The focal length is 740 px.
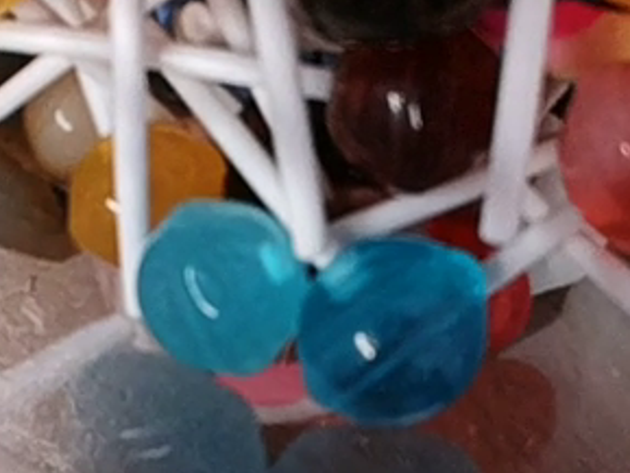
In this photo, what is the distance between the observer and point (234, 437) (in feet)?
0.328

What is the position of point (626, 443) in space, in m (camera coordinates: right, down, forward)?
(0.046, 0.030, 0.099)

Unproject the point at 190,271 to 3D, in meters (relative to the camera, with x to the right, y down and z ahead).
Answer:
(-0.008, 0.002, 0.049)

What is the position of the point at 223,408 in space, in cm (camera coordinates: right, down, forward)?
(-1.3, 2.4, 10.0)

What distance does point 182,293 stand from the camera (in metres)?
0.049

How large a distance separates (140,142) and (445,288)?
0.081 ft

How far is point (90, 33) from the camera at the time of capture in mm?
52

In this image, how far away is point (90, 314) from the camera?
0.100 metres

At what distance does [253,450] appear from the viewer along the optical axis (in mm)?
100

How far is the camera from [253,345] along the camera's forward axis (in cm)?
5.0

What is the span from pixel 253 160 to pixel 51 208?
0.084 feet

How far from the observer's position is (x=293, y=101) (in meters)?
0.046

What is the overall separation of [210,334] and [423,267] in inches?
0.59

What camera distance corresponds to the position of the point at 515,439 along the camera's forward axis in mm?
99

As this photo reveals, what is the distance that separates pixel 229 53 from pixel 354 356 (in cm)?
2.3

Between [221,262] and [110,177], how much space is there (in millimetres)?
17

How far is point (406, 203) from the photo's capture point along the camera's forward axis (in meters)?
0.052
